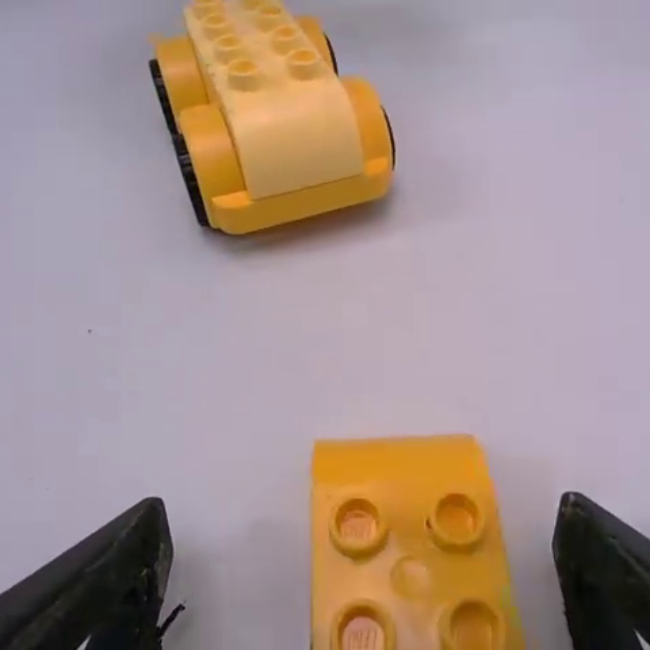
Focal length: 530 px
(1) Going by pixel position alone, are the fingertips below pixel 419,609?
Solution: no
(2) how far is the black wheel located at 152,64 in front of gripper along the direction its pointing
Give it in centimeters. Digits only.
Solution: 11.8
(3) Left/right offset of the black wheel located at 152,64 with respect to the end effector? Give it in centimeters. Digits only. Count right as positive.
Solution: -6.8
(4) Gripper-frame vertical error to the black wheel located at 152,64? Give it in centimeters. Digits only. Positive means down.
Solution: -7.6
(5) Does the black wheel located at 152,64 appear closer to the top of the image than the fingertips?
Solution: yes
